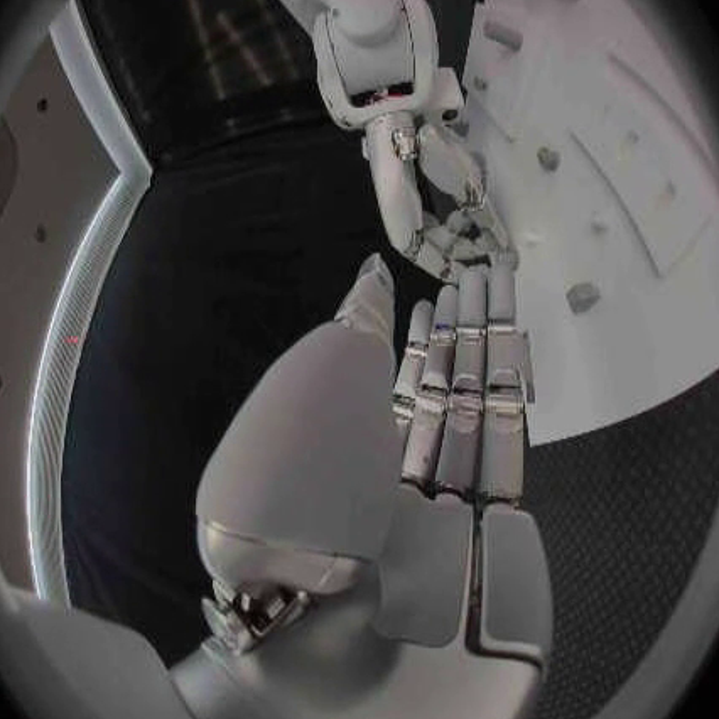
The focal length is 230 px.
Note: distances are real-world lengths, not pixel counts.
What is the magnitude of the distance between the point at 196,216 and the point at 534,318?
126.0cm

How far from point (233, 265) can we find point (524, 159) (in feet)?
2.88

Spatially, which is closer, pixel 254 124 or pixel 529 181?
pixel 529 181

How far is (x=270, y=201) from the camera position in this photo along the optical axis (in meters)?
0.84

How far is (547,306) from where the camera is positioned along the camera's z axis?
0.17 m

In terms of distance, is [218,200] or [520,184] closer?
[520,184]

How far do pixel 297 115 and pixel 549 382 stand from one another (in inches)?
59.93

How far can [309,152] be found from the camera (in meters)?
0.94

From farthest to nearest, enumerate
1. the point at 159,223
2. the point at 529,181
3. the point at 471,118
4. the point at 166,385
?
1. the point at 159,223
2. the point at 166,385
3. the point at 471,118
4. the point at 529,181

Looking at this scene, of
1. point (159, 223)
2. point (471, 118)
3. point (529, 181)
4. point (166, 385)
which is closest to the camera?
point (529, 181)

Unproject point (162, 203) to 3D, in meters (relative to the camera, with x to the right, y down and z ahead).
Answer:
(-1.122, -0.706, 0.886)

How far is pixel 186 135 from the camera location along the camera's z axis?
87.3 cm

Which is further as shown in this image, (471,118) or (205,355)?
(205,355)

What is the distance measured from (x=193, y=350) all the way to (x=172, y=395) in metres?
0.14

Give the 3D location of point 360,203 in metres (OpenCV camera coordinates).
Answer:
(0.006, -0.493, 0.822)

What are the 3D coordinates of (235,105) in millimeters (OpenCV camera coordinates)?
(-698, -1152, 860)

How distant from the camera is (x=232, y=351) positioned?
0.66 metres

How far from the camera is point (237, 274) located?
2.422 ft

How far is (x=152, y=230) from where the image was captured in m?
0.83

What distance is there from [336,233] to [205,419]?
2.201ft

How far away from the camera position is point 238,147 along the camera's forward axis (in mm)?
992

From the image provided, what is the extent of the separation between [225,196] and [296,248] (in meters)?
0.53

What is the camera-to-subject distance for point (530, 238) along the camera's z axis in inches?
6.91
